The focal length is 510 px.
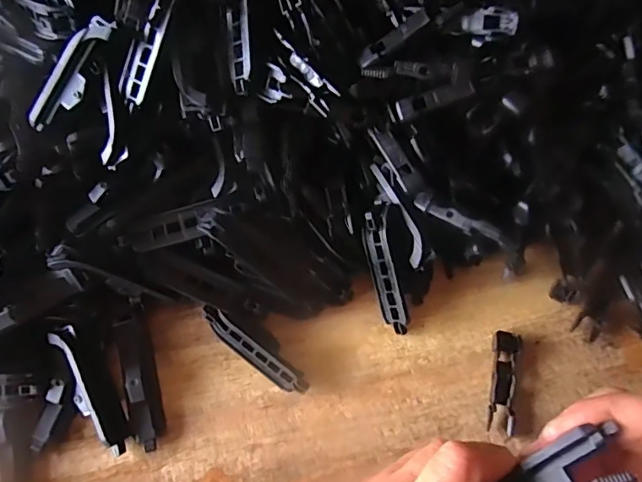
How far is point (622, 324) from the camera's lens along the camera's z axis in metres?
0.302

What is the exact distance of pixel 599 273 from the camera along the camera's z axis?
0.303 meters

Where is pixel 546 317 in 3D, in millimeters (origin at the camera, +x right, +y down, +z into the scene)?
(132, 45, 307)

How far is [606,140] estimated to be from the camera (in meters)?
0.291

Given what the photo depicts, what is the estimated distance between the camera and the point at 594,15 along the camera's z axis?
0.262 metres

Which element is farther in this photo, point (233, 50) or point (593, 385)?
point (593, 385)

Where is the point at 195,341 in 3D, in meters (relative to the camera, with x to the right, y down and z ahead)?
(-0.074, 0.059, 0.296)

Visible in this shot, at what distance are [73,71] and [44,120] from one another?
32 mm

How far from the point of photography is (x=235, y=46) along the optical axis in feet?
0.854

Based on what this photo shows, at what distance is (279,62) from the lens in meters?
0.260

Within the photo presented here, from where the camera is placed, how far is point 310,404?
28.6 cm

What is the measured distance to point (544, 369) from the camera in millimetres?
296

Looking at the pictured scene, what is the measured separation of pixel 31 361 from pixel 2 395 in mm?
22

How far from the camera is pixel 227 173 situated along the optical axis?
0.285 metres

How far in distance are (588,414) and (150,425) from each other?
208mm

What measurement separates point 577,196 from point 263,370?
201 millimetres

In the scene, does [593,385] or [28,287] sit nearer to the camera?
[28,287]

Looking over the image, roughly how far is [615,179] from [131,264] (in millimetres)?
271

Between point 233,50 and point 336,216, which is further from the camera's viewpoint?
point 336,216

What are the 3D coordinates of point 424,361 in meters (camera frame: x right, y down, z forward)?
(0.059, 0.070, 0.297)

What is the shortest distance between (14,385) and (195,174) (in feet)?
0.485
